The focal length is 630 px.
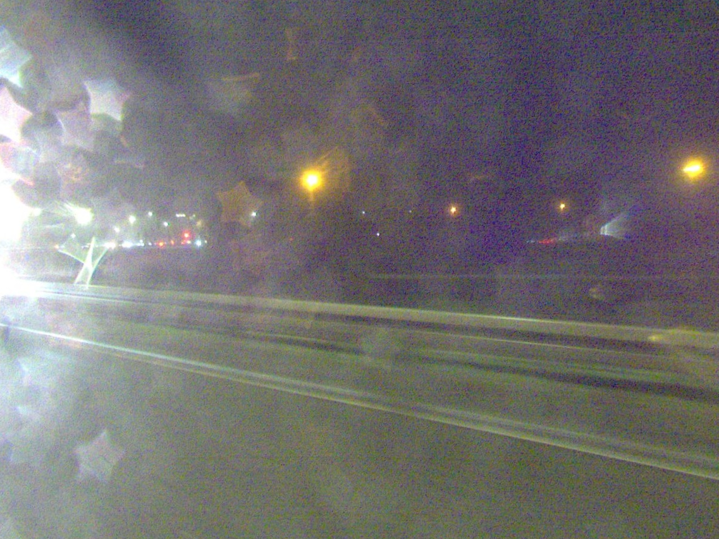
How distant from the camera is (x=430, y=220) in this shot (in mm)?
10306

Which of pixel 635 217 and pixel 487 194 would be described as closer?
pixel 635 217

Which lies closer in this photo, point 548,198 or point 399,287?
point 548,198

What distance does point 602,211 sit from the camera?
356 inches

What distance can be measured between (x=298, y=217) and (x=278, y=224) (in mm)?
514

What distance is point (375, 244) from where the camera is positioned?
1059cm

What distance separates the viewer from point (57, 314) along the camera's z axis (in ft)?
36.7

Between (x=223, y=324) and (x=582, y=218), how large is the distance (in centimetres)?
515

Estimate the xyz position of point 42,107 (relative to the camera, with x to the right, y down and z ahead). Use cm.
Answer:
(-147, -73, 275)

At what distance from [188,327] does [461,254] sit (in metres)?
4.27

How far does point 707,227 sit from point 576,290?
1807mm

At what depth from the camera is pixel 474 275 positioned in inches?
355

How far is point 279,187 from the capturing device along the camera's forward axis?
11.5m

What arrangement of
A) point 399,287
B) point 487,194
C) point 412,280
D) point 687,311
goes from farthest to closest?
point 487,194 → point 399,287 → point 412,280 → point 687,311

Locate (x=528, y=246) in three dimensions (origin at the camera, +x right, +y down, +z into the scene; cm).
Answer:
(250, -35, 977)

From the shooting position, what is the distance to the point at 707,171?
27.9ft

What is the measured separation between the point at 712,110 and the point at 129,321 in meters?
8.70

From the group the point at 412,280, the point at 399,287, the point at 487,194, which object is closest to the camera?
the point at 412,280

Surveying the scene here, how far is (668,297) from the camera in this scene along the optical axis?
27.7 ft

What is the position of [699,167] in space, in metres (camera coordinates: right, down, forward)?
(4.25, -1.28, 8.41)

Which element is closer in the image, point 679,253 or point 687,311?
point 687,311

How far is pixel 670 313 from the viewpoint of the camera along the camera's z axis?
27.1ft

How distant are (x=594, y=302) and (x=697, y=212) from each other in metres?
1.70
